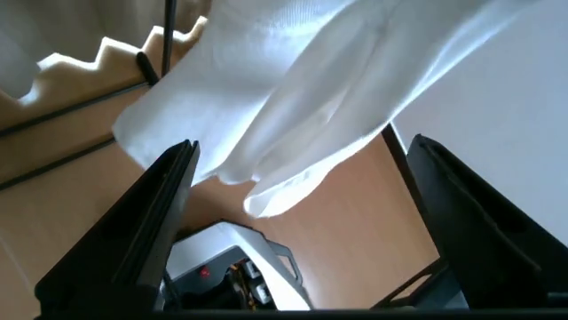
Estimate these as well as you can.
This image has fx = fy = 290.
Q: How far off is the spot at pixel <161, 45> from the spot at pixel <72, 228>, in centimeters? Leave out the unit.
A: 78
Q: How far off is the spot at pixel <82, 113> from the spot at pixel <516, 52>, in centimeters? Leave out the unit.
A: 154
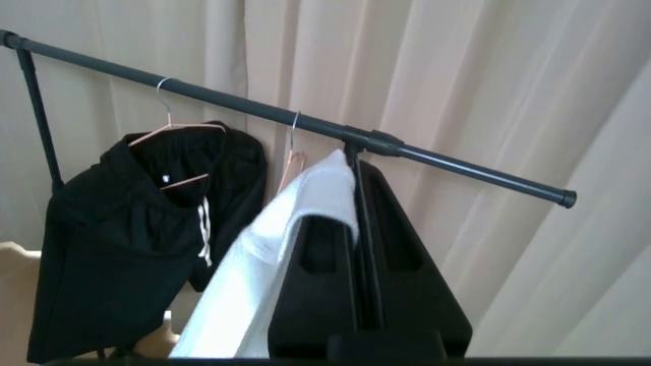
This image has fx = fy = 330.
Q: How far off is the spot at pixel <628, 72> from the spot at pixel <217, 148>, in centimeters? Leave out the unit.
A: 76
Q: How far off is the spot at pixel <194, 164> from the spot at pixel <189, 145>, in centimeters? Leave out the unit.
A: 5
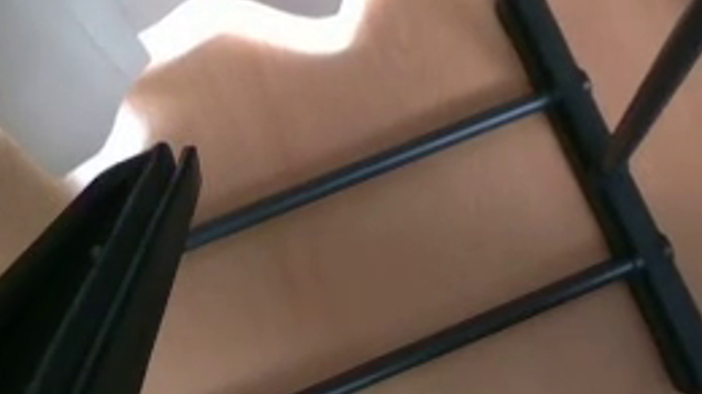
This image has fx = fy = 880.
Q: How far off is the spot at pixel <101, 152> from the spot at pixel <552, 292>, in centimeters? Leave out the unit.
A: 41
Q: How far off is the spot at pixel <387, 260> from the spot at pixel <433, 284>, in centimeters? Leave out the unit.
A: 4
